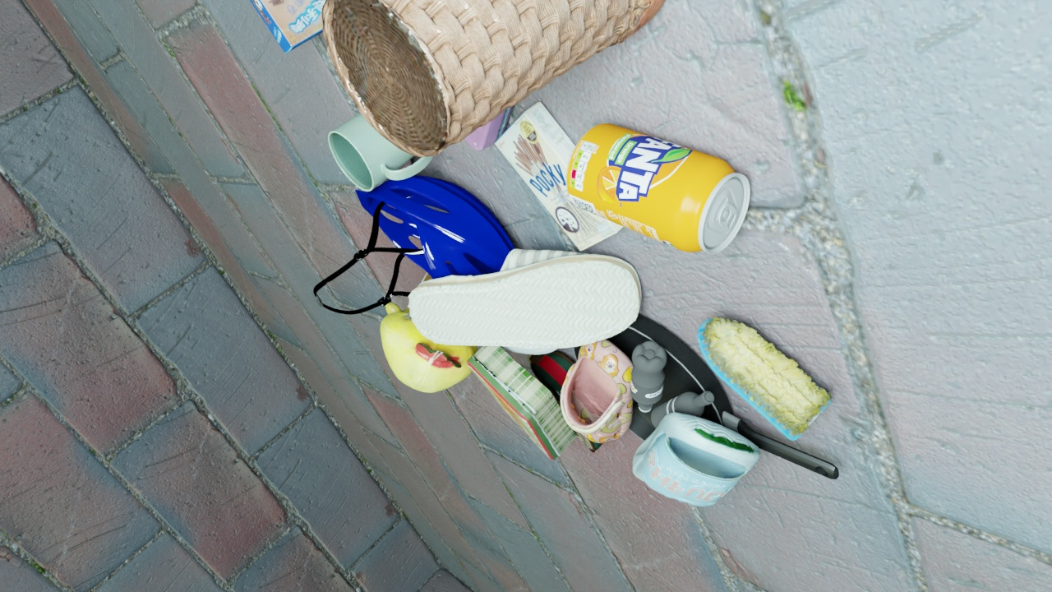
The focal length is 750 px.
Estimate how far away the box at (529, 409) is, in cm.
97.8
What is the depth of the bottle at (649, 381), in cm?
82.8
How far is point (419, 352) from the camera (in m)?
0.945
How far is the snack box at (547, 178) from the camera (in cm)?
77.3
